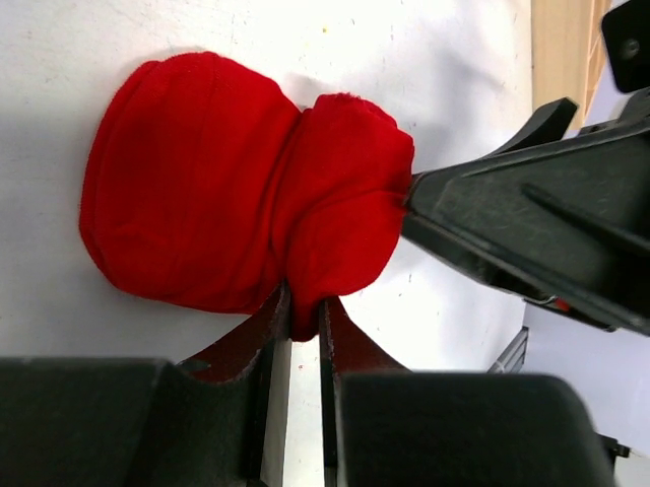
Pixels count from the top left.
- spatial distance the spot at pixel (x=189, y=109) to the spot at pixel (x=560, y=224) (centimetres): 12
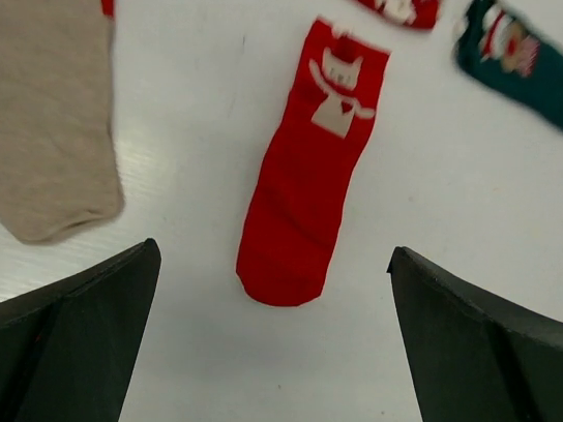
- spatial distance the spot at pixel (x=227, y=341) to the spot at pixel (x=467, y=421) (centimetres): 27
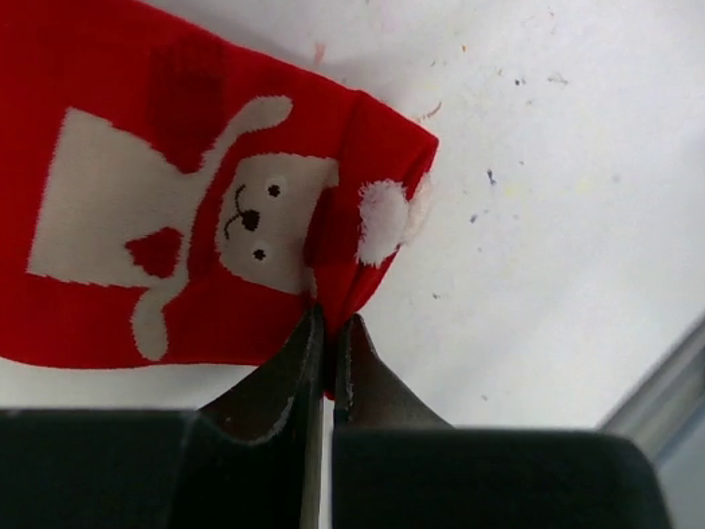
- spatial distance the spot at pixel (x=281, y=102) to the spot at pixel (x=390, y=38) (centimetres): 5
